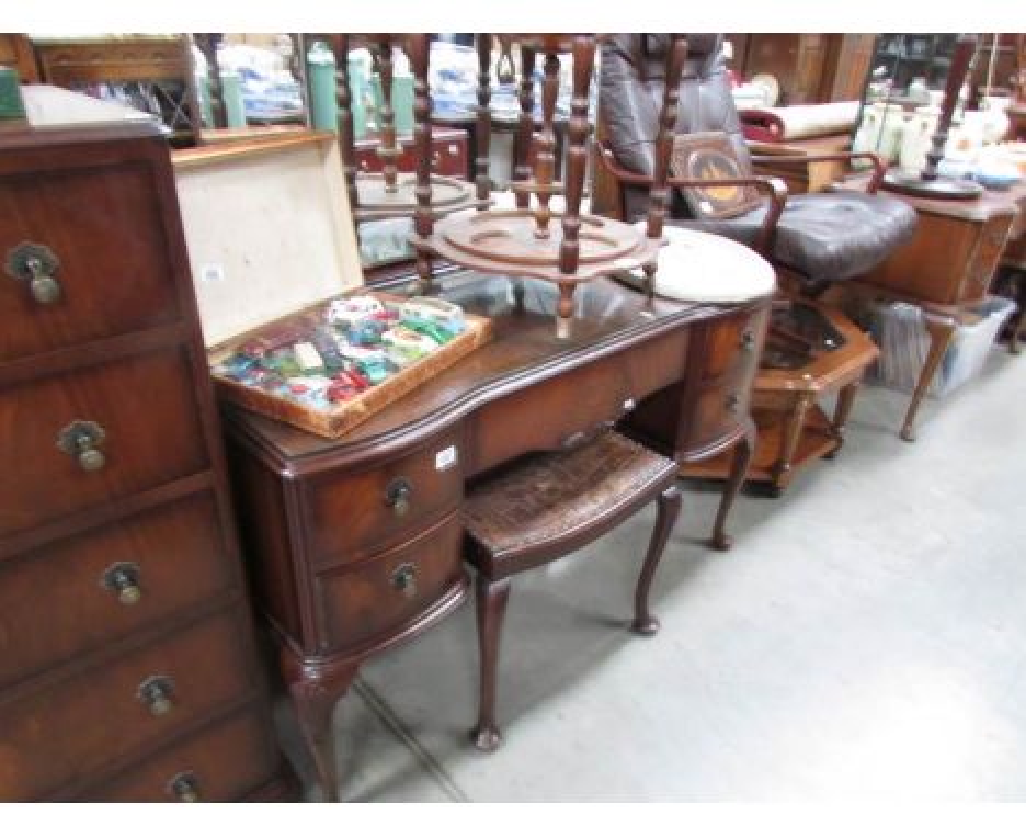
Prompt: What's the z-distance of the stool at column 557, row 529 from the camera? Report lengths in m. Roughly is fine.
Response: The depth is 1.60 m.

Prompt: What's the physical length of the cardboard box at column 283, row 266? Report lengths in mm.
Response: It comes to about 466 mm.

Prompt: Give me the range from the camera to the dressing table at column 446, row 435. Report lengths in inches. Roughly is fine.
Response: 53 in, roughly.

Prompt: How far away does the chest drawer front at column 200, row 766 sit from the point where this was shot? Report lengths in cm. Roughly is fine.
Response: That's 141 cm.

